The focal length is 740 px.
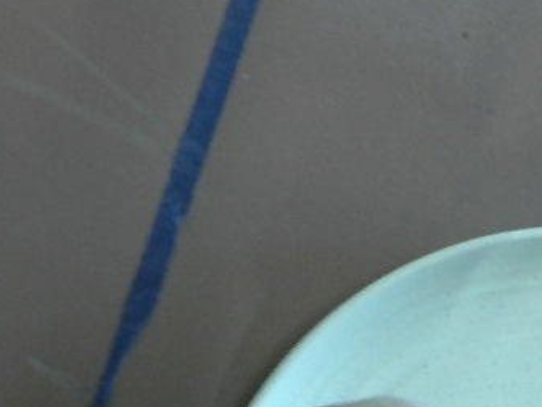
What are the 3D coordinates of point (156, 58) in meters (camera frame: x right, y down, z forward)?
(-0.039, -0.050, 0.254)

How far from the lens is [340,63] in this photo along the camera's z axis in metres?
0.253

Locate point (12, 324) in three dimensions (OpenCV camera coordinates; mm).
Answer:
(-87, 40, 261)

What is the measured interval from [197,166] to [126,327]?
59 millimetres

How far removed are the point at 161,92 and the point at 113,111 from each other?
0.018 meters

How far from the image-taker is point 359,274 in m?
0.257

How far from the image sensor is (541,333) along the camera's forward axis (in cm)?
25.0

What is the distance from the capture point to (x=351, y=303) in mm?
225

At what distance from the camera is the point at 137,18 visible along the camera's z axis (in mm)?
253

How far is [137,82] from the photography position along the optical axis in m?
0.255

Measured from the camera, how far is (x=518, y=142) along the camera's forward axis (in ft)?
0.831

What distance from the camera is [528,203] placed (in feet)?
0.836

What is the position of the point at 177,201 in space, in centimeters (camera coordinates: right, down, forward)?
(-3.2, -0.1, 25.7)

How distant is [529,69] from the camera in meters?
0.252

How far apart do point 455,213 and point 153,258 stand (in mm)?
105

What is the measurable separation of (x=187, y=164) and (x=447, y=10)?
0.105m

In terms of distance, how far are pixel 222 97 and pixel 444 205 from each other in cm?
8.5

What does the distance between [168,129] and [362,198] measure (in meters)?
0.071
